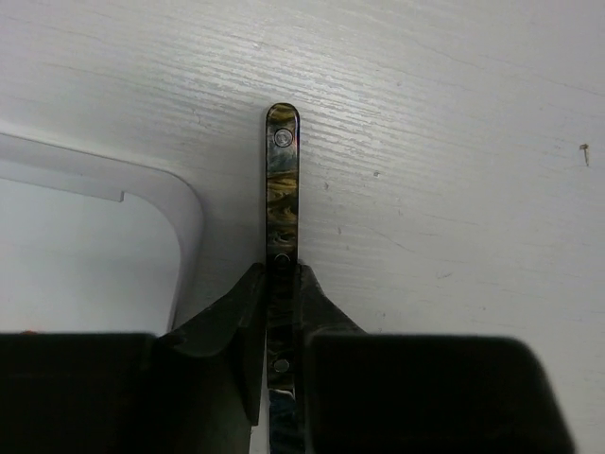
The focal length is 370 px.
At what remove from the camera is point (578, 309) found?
0.17 metres

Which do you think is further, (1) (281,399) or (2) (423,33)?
(1) (281,399)

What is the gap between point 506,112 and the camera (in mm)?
144

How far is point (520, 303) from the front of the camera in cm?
16.7

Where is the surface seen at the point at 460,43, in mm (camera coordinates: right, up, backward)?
(61, 69, -136)

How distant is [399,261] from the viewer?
0.15 meters

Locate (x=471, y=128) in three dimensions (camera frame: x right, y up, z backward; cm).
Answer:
(6.9, 4.0, -14.4)

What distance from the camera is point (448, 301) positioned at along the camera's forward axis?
163 mm

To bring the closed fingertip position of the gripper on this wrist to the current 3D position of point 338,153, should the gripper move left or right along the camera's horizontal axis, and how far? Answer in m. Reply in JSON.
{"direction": "right", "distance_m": 0.022}

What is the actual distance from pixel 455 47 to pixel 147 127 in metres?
0.12

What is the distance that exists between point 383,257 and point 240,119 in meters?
0.08

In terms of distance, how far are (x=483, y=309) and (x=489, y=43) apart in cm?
11.0

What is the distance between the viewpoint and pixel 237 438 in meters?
0.08

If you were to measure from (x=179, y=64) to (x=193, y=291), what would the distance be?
8.4 cm

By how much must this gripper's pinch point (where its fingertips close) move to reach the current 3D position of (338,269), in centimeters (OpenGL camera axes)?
(2.3, 0.1, -0.4)

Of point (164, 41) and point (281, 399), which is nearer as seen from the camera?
point (164, 41)

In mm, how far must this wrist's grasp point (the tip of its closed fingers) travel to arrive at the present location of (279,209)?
27

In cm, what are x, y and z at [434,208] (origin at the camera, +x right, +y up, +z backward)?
(5.7, 0.9, -15.1)

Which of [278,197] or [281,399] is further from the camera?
[281,399]

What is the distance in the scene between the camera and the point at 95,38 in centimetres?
12.3

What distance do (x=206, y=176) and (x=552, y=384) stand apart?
19.1 cm

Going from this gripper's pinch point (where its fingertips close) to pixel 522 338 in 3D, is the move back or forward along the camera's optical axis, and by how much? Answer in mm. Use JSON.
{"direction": "forward", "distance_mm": 23}

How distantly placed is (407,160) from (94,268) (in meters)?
0.13

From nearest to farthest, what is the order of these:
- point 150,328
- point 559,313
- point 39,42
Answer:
point 39,42, point 150,328, point 559,313

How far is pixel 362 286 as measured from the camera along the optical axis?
156mm

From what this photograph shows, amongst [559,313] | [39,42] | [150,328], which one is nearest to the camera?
[39,42]

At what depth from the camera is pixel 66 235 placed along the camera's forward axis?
136 millimetres
